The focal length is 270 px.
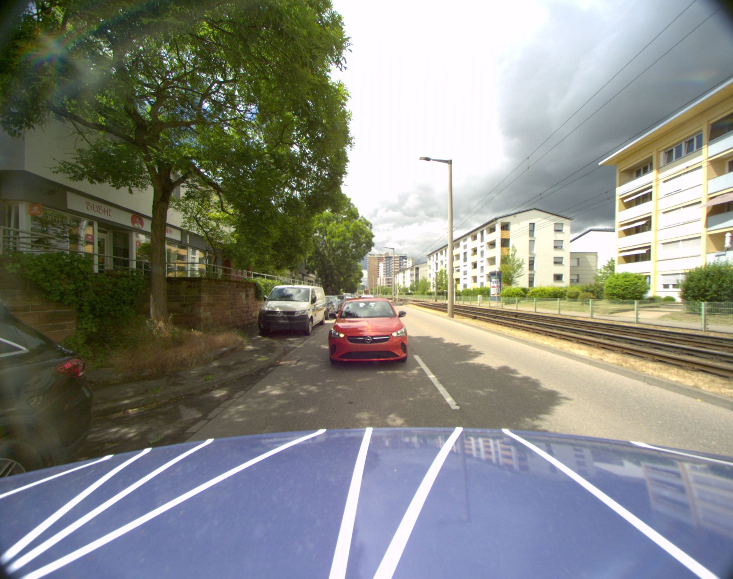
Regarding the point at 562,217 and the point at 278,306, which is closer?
the point at 278,306

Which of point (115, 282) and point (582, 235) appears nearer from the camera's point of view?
point (115, 282)

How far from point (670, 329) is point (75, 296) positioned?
18.6 m

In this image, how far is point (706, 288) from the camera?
12.8 meters

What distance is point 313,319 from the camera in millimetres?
10460

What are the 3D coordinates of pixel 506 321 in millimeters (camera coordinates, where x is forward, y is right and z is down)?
(14777, 7894, 1785)

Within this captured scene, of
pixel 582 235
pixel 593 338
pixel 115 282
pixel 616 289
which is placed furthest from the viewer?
pixel 582 235

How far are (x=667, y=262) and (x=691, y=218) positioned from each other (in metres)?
3.51

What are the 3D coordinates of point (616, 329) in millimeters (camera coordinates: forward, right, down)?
(11655, 11135, 1779)

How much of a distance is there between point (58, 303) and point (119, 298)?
2324 millimetres

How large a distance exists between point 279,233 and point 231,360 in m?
3.12

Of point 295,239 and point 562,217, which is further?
point 562,217

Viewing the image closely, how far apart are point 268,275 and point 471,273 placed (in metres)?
46.3

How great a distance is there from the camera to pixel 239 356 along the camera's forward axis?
656 centimetres

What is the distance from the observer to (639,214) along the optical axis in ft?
79.9

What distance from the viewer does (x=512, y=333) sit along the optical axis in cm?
963

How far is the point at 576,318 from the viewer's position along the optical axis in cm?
1559

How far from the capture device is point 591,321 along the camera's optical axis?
1415cm

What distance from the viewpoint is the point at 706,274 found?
12.9m

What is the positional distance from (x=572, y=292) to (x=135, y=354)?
104 feet

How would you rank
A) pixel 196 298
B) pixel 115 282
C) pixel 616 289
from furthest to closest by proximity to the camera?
pixel 616 289
pixel 196 298
pixel 115 282

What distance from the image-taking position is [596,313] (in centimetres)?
1746

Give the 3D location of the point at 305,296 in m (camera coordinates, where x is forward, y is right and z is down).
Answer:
(11.27, -2.57, 0.29)
